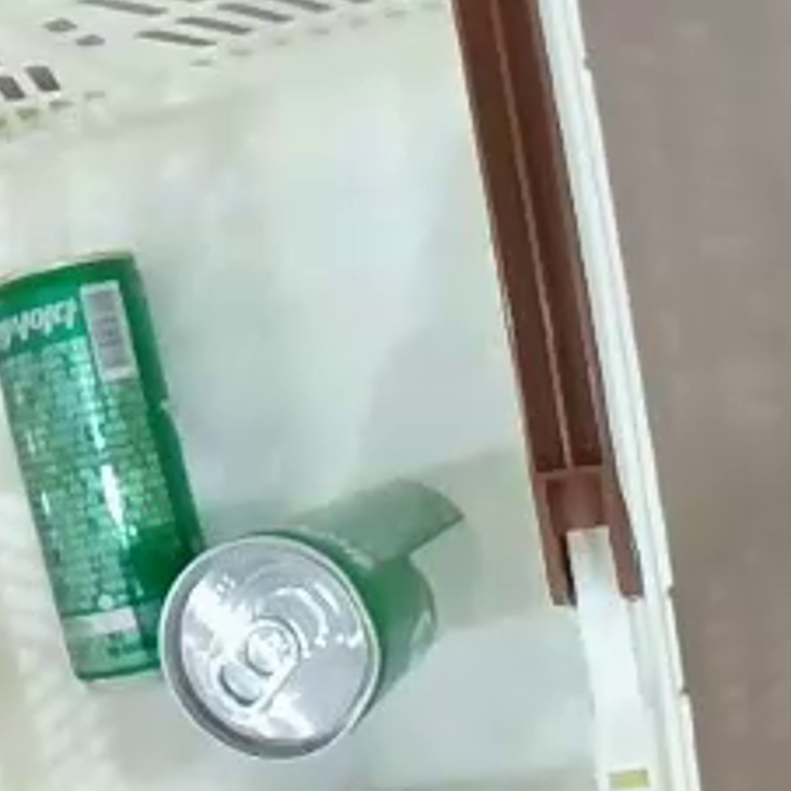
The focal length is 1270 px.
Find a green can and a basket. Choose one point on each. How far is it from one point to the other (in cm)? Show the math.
Green can: pixel (299, 617), depth ≈ 28.2 cm
Basket: pixel (222, 5), depth ≈ 30.4 cm
Offset across the image ≈ 15.6 cm
Depth offset = 30.4 - 28.2 = 2.2 cm
Straight-line distance = sqrt(offset across the image^2 + depth offset^2) = sqrt(15.6^2 + 2.2^2) = 15.8 cm
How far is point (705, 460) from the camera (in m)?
0.394
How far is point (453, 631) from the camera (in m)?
0.413
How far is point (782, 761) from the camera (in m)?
0.405
